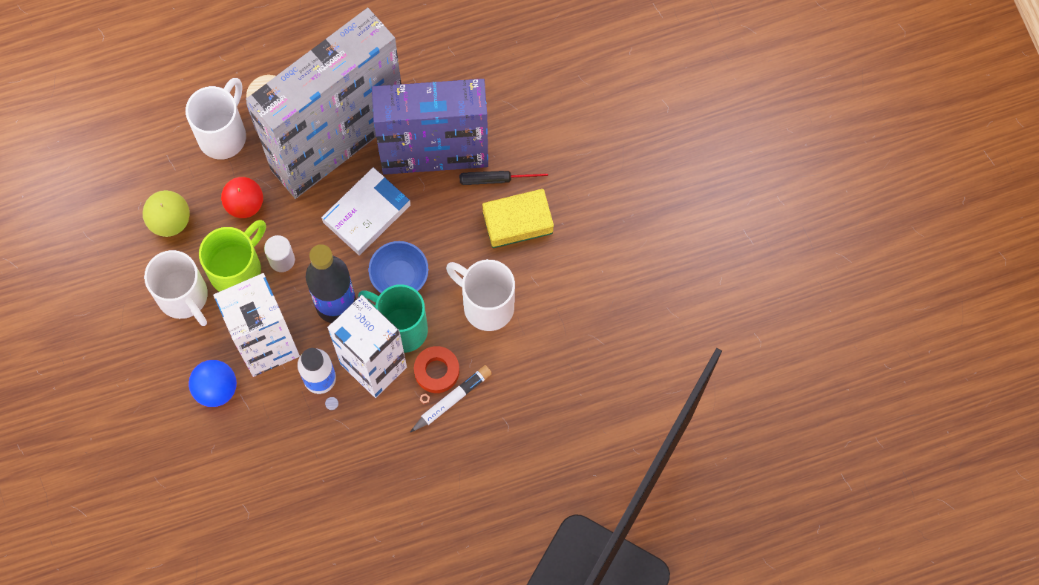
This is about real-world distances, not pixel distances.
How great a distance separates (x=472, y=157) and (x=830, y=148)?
1.768 ft

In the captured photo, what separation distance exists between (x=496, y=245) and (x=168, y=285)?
0.481 metres

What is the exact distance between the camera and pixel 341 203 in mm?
2647

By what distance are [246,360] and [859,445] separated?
876 mm

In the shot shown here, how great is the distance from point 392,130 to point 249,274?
295mm

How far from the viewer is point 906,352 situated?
8.579ft

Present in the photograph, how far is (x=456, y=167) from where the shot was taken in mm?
2681

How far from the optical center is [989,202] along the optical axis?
2682mm

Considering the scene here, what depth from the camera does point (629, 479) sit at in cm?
255.8

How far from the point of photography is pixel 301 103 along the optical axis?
95.32 inches

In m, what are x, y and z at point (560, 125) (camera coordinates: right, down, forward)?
(0.062, -0.251, 2.711)

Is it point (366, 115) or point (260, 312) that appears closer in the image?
point (260, 312)

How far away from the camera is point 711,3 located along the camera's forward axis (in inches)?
109.10

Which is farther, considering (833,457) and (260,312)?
(833,457)

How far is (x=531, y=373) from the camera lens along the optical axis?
2601 mm

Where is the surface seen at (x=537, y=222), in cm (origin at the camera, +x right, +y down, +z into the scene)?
(2.6, -10.2, 262.7)

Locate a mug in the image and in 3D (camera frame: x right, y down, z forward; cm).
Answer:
(231, 255), at (-42.2, -5.4, 264.4)

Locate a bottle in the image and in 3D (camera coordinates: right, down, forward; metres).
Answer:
(316, 370), at (-0.281, 0.108, 2.500)
